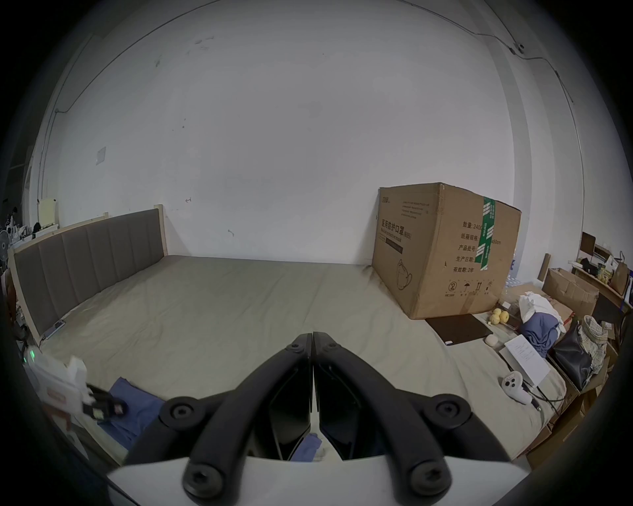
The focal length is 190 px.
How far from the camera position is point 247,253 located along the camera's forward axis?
3.834 feet

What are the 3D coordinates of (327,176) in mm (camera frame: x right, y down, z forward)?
(66, -452, 1041)

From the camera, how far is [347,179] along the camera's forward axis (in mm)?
1048

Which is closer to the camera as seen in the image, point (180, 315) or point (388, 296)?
point (180, 315)

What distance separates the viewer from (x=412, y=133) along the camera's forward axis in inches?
37.29

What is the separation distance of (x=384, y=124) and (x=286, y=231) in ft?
3.02

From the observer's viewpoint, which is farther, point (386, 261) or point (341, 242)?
point (341, 242)

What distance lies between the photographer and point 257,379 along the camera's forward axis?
60 millimetres

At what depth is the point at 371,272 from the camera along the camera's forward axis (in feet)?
3.46

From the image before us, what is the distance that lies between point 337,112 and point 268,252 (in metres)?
0.98

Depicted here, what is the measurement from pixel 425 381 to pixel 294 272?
0.79 metres

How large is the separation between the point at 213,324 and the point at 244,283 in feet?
1.04

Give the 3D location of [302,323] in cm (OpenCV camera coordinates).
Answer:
(-4.5, 22.8, 58.3)

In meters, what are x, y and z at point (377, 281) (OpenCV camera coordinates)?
(0.319, 0.147, 0.938)

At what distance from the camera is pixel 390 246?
2.929 feet

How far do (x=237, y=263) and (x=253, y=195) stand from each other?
42.0 centimetres

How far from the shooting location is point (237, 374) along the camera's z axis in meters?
0.36

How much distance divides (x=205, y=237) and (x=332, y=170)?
0.93m

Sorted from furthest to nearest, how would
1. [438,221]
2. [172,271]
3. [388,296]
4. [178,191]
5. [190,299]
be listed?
1. [178,191]
2. [172,271]
3. [388,296]
4. [190,299]
5. [438,221]

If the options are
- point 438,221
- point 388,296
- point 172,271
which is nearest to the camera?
point 438,221

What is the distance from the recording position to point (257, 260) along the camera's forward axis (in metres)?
1.13

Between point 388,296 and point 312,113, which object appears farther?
point 312,113

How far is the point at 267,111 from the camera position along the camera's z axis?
2.975ft
